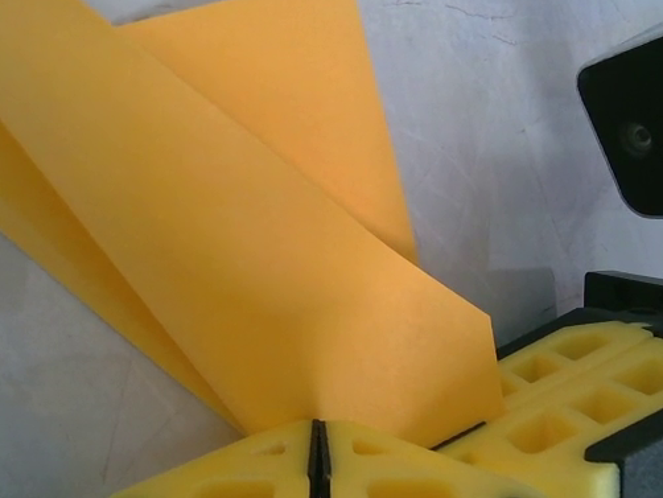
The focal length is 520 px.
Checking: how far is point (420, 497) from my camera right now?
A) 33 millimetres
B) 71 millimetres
B)
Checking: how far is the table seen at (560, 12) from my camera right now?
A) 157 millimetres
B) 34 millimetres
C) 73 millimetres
A)
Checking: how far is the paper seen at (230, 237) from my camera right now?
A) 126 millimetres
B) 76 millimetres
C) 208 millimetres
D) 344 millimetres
B)
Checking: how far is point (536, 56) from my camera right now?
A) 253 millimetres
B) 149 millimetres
B)
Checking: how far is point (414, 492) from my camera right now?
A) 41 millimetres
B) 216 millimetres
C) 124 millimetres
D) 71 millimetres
D)
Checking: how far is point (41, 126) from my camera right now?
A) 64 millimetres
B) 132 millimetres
A)
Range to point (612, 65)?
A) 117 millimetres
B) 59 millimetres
A)
